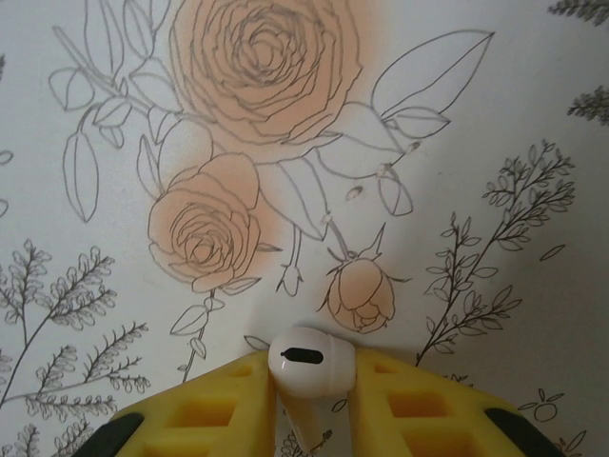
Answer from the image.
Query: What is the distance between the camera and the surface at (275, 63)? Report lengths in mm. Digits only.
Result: 75
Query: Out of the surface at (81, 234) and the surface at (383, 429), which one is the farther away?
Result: surface at (81, 234)
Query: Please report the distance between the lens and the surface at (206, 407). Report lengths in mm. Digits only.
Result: 72
